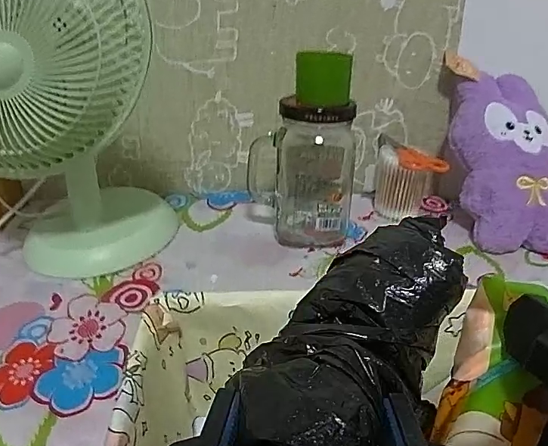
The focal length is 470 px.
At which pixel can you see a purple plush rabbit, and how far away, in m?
[515, 163], 0.445 m

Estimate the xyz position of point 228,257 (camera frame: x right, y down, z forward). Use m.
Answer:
(-0.044, 0.032, 0.446)

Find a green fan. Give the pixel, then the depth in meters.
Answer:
(32,87), 0.294 meters

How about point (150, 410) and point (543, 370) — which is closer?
point (543, 370)

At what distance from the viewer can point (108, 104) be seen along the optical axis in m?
0.333

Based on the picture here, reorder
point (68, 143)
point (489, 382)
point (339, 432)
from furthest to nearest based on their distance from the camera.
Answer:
point (68, 143) > point (489, 382) > point (339, 432)

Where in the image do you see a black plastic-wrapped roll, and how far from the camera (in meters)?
(357,352), 0.112 meters

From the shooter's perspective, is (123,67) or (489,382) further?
(123,67)

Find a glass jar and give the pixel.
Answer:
(315, 178)

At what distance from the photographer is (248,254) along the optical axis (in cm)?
45.3

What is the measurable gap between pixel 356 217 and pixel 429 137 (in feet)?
0.496

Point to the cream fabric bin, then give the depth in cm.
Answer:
(183,329), 22.7 cm

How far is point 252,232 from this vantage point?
0.491 metres

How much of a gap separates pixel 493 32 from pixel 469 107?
11.9cm

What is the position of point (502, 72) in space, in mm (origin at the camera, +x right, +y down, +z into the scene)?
(282, -199, 519)

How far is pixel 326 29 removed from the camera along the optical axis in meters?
0.500

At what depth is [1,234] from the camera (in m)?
0.492

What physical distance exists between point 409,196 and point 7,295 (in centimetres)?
43.1

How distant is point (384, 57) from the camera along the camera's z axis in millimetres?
516

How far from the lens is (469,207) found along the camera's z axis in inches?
18.65

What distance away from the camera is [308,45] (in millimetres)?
510

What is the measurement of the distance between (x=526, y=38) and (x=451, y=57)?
115mm
